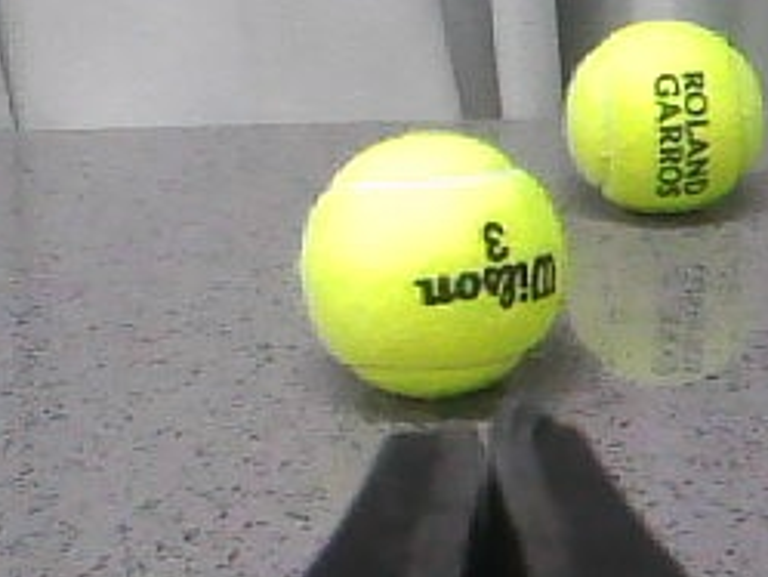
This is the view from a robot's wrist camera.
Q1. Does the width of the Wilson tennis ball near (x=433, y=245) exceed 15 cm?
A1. no

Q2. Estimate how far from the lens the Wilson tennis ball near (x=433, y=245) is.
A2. Somewhere near 14.3 in.

